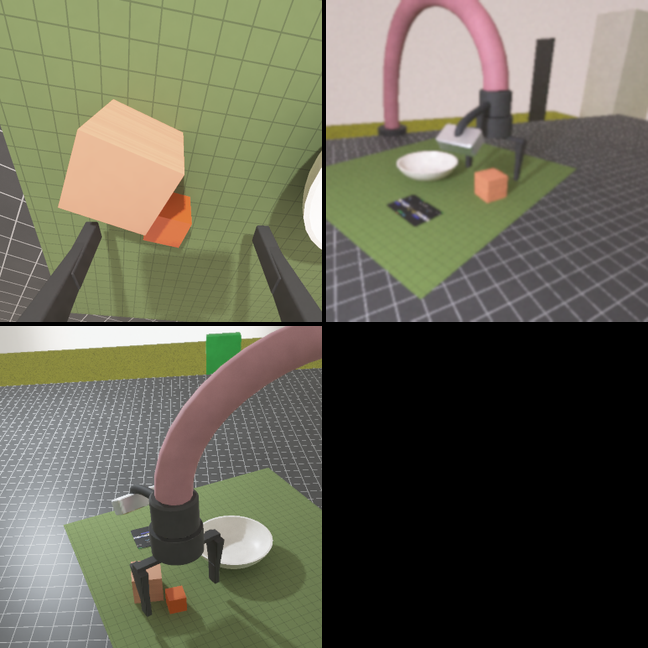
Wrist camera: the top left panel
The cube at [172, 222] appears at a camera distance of 11.6 cm.
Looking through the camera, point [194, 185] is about 13.1 cm away.
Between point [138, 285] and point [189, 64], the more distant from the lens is point [138, 285].
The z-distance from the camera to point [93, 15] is 8.8 cm.
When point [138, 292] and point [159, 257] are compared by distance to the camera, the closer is point [159, 257].
